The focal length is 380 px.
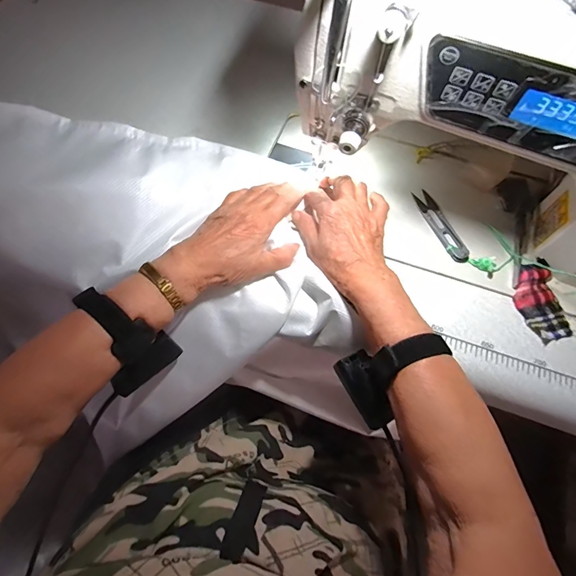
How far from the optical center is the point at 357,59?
0.29m

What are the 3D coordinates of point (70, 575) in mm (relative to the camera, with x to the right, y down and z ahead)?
(-156, 206, 275)

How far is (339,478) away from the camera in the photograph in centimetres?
47.3

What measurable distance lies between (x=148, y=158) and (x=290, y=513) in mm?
391

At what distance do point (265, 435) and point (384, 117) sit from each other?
0.39 meters

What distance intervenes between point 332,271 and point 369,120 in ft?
0.45

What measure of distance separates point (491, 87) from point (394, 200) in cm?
18.0

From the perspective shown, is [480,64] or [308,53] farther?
[308,53]

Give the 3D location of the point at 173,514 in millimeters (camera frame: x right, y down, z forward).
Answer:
(-106, 209, 355)

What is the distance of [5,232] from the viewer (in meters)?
0.36

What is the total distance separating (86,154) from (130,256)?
110 mm

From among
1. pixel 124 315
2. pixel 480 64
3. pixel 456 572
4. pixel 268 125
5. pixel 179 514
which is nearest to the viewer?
pixel 456 572

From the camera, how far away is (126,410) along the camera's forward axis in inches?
16.29

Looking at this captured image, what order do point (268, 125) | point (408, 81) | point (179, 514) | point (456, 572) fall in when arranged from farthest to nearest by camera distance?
point (268, 125), point (179, 514), point (408, 81), point (456, 572)

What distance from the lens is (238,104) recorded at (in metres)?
0.51

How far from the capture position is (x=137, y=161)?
15.43 inches

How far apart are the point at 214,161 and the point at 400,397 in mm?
303

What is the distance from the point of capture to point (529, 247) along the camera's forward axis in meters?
0.42

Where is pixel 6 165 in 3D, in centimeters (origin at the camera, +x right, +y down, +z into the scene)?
(-27.0, -11.7, 35.8)

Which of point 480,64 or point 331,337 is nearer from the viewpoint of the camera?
point 480,64

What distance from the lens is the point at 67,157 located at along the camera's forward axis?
37.4 centimetres

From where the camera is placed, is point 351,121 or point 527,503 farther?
point 351,121

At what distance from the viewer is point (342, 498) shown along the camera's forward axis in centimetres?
44.9
